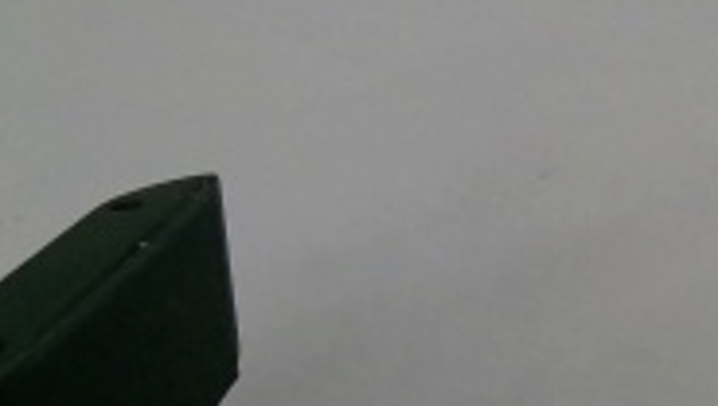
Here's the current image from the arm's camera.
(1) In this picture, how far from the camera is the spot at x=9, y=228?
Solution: It's about 17.8 cm away.
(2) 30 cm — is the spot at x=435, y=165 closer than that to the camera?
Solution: yes
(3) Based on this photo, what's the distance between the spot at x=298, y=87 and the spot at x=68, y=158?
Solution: Estimated: 4.9 cm.
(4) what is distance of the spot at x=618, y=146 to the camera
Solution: Maybe 19.4 cm.
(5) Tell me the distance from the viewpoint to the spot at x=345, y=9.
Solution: The spot at x=345, y=9 sits about 21.6 cm away.
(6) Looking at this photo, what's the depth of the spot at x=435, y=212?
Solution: Around 18.2 cm.
